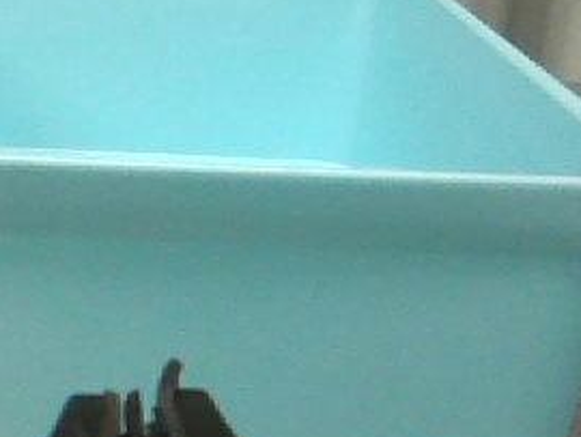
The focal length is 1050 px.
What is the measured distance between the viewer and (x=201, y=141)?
1.640ft

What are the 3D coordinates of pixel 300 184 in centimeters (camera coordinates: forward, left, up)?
(18.8, -0.2, 0.6)

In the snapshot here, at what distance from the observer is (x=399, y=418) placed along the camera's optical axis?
211 mm

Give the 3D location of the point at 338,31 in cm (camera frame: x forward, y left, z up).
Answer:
(48.6, -2.1, 8.5)

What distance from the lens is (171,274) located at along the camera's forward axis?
0.195m

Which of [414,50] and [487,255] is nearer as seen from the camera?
[487,255]

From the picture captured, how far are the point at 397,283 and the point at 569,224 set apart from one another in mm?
31

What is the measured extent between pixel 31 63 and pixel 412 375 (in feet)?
1.071

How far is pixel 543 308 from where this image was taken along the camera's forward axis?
20.2cm

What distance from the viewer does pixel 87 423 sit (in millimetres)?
109

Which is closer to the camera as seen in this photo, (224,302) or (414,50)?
(224,302)

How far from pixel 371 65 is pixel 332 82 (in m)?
0.029

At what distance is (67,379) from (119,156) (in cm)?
30.2

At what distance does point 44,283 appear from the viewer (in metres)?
0.194

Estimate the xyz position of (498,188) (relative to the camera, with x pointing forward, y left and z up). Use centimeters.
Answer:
(18.9, -3.5, 0.5)

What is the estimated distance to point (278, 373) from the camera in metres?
0.205

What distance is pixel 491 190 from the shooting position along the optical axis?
0.189 metres

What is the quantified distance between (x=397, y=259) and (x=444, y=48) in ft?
0.549

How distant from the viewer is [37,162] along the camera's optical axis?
0.605ft

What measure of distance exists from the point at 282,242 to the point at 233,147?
312mm
